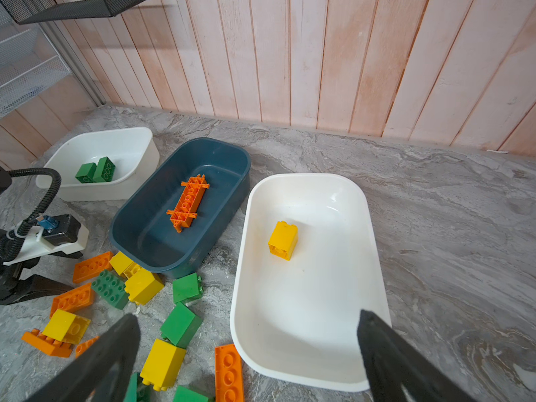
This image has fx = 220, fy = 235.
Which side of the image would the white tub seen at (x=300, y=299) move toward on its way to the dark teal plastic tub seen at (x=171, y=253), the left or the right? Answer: left
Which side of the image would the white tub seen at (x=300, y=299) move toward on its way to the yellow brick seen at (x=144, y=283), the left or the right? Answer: left
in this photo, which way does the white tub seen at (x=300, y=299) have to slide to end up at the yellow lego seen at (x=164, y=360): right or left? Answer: left
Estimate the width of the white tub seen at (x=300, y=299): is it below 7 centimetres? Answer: No
